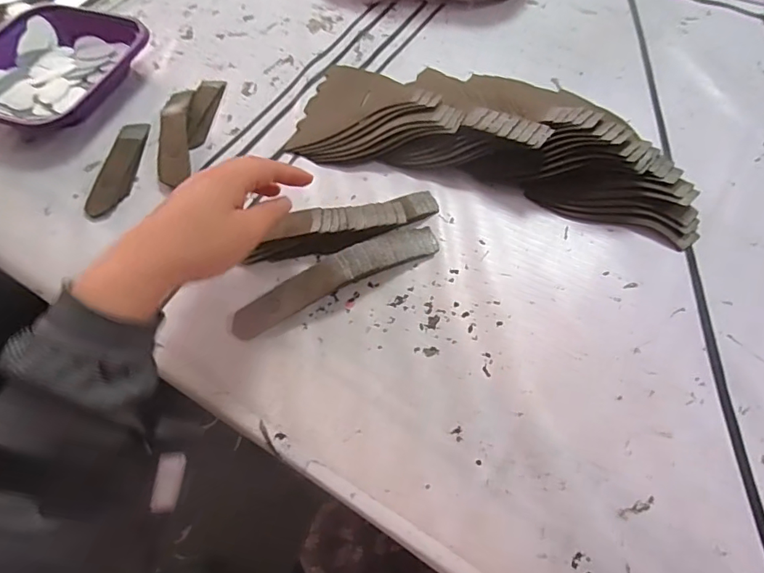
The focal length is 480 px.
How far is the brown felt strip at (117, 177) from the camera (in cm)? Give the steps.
Edges: (142, 123), (96, 219)
Actual size ≈ 10.9 cm
Size in pixels = √((142 − 96)² + (219 − 123)²) = 106 px
Depth = focal length × actual size / size in pixels = 480 × 10.9 / 106 = 49.4 cm
